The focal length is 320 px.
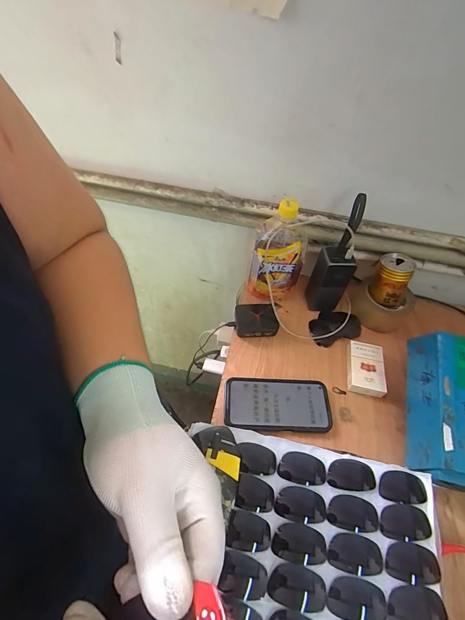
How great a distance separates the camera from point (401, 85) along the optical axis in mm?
366

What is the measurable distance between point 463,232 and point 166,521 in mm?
677

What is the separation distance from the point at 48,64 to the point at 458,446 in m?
0.78

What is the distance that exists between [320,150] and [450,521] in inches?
22.82

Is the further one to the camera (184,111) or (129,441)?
(184,111)

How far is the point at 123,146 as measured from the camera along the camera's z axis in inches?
21.57

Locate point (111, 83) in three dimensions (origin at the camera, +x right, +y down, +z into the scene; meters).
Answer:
(-0.182, -0.340, 0.474)

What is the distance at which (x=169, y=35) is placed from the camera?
0.40m

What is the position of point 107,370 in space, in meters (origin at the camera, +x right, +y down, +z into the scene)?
(-0.093, 0.045, 0.236)

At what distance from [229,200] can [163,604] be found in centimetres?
54.6

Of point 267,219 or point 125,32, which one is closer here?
point 125,32

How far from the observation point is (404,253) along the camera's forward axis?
1.962 feet

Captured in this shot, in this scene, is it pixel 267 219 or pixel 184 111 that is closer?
pixel 184 111

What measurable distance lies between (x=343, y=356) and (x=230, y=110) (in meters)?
0.45

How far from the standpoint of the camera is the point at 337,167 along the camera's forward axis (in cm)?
54.6

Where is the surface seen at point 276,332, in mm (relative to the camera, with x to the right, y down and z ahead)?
(80, 42, 579)

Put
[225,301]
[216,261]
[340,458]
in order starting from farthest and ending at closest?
[225,301] → [216,261] → [340,458]

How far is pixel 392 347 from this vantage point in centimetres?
60.3

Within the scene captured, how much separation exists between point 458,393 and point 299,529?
0.27m

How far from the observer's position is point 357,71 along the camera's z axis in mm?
369

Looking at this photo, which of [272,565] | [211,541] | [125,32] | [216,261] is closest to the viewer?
[211,541]

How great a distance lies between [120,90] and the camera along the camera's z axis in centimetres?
47.7

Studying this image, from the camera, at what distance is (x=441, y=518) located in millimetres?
432
